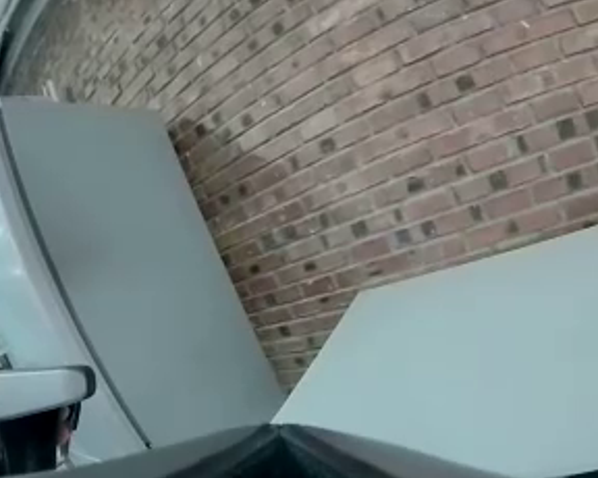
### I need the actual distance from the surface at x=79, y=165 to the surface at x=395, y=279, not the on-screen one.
33.9 inches.

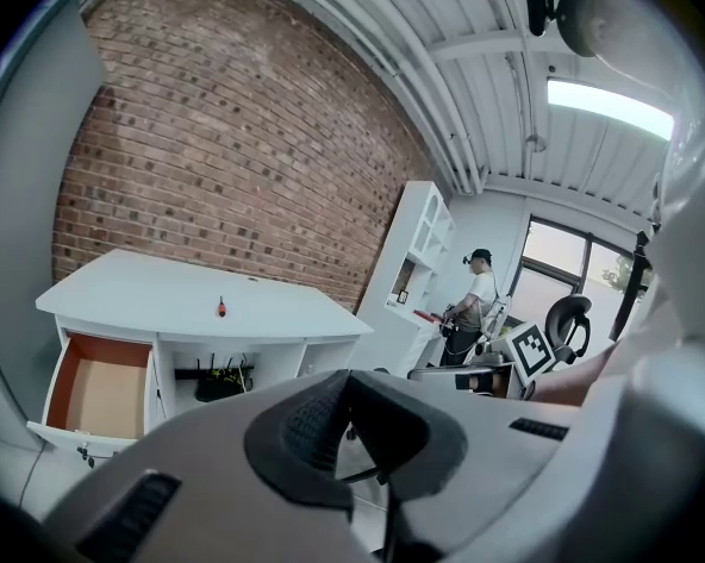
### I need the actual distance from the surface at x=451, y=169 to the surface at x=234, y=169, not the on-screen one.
96.2 inches.

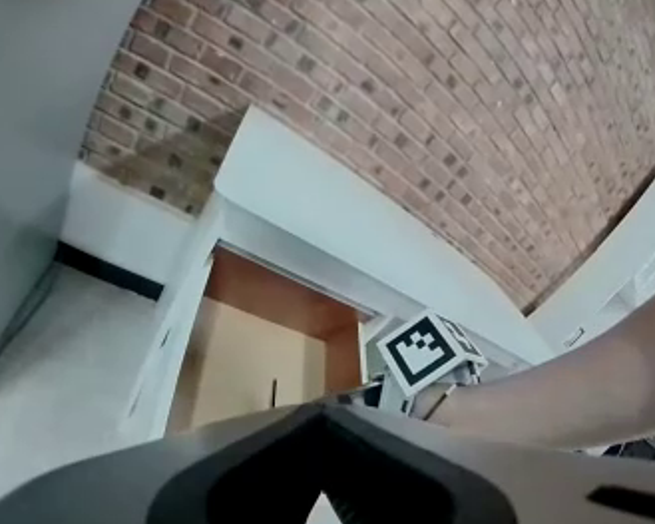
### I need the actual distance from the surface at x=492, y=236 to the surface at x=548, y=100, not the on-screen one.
23.3 inches.

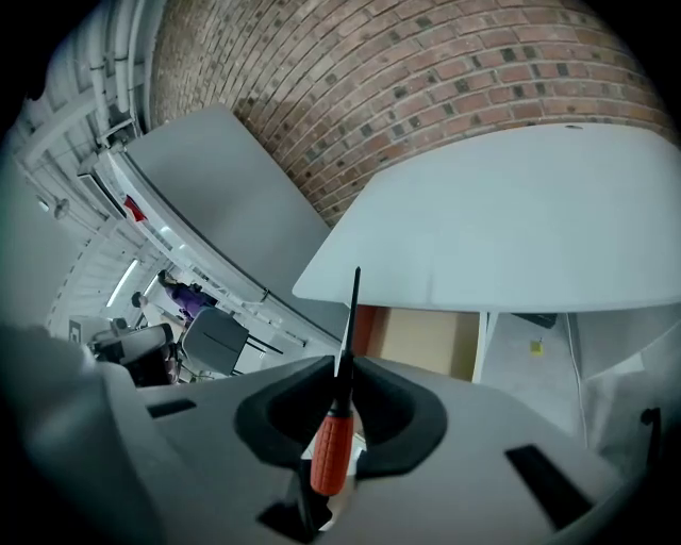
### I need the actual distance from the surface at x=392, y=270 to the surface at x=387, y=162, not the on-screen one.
23.1 inches.

